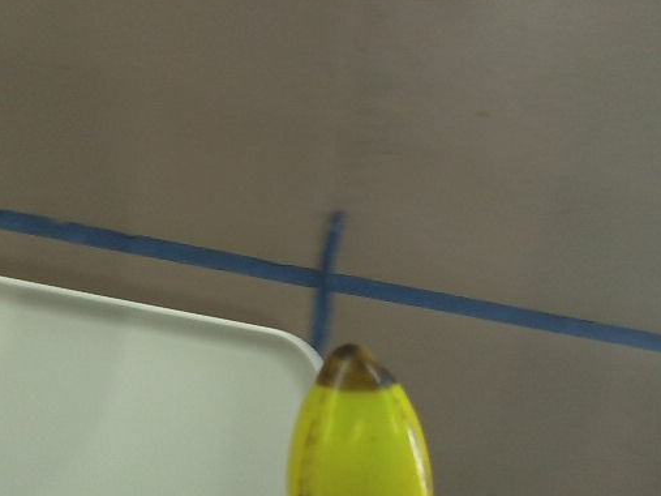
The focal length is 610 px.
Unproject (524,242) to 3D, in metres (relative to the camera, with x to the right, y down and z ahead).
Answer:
(0.121, -0.004, 0.384)

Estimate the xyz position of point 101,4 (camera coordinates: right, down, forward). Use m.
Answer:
(-0.122, -0.129, 0.316)

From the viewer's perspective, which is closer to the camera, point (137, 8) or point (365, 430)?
point (365, 430)

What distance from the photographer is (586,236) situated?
1.303 feet

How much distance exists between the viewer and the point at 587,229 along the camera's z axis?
39.8 centimetres

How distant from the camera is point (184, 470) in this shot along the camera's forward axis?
0.31 meters

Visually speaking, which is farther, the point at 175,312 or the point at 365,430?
the point at 175,312

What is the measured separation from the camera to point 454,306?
366 mm

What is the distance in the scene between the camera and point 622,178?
1.341ft

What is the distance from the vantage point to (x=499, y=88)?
1.264ft

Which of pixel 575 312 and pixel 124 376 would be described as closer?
pixel 124 376

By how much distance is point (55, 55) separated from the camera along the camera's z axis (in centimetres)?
30.8

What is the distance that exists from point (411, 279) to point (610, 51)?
0.699 feet

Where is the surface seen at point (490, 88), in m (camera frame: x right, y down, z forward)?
(0.101, -0.100, 0.383)

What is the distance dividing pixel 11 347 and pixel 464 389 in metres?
0.25

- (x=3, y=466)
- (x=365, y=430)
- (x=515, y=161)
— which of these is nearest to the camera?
(x=365, y=430)

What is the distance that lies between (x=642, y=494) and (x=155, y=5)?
1.376 feet

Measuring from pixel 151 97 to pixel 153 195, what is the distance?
0.05m

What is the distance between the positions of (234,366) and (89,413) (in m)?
0.07

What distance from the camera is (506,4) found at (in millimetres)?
391

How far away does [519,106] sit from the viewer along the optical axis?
1.275 ft

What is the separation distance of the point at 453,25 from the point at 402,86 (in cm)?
5.5

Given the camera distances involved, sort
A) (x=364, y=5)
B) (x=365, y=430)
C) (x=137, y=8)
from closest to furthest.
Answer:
(x=365, y=430)
(x=137, y=8)
(x=364, y=5)
